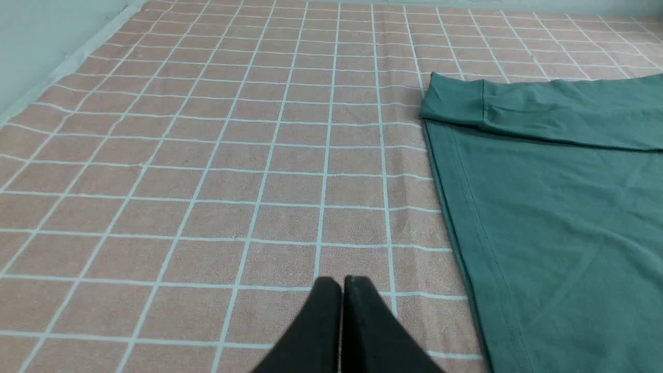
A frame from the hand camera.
Q1. How far does point (578, 40) lie from the point of view of this shot?
A1. The z-distance from the camera to point (578, 40) is 61.3 cm.

Q2. I want the depth gap: how far behind the hem seen at (456, 206) is point (21, 20)?
A2. Behind the hem seen at (456, 206), at a greater camera distance, sits point (21, 20), by 15.4 cm.

Q3. Work out how far point (21, 20) is from the hem seen at (456, 206).
A3. The real-world distance between point (21, 20) and the hem seen at (456, 206) is approximately 49.0 cm.

Q4. Distance from camera to point (257, 188): does it exceed 20 cm?
A4. Yes.

